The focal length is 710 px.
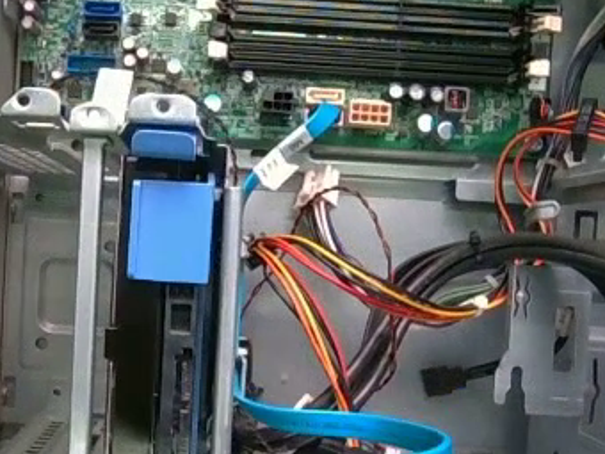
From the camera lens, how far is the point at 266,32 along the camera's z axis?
1.063ft

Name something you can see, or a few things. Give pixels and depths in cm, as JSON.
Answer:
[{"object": "metal drive cage", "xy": [24, 340], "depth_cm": 32.1}]

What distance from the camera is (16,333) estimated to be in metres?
0.32

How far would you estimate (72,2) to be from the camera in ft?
1.03

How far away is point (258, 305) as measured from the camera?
335mm

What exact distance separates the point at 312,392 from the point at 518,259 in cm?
11.4

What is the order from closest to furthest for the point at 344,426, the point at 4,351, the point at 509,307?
1. the point at 344,426
2. the point at 509,307
3. the point at 4,351

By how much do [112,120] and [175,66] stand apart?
0.14 m

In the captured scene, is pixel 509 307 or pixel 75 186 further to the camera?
pixel 75 186

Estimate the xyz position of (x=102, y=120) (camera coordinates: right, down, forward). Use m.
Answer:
(-0.052, -0.028, 0.179)

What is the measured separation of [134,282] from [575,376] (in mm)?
199

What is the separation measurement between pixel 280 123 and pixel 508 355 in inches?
5.50

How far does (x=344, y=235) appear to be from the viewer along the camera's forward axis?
1.112ft

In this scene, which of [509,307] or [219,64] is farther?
[219,64]

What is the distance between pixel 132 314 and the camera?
0.18 metres

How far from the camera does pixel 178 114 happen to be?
7.05 inches

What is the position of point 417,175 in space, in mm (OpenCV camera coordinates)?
(53, -24, 345)

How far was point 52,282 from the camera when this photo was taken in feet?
1.06
